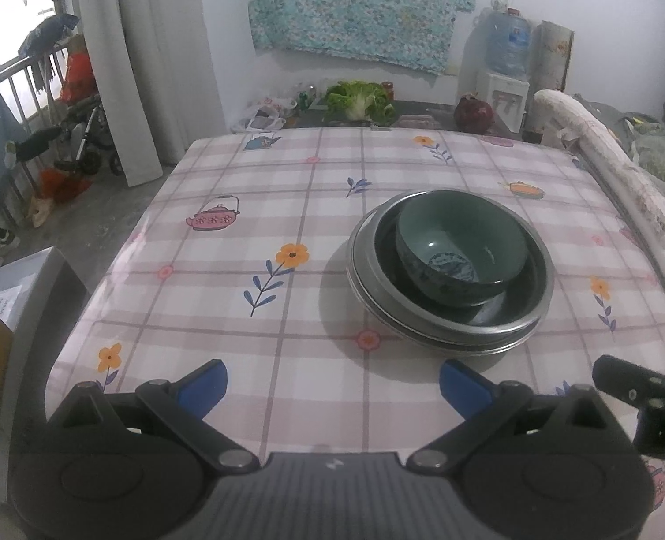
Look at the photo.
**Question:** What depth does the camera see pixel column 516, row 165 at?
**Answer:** 48.0 centimeters.

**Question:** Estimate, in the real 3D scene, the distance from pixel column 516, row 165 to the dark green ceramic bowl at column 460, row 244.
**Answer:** 30.3 centimeters.

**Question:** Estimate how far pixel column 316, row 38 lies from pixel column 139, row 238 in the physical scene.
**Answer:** 188.8 centimeters.

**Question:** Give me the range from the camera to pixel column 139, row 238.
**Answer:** 39.3 centimeters.

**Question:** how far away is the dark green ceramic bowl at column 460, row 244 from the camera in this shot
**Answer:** 30.4 centimeters.

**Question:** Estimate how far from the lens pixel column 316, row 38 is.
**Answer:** 166.3 centimeters.

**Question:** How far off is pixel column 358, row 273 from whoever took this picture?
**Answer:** 27.2 centimeters.

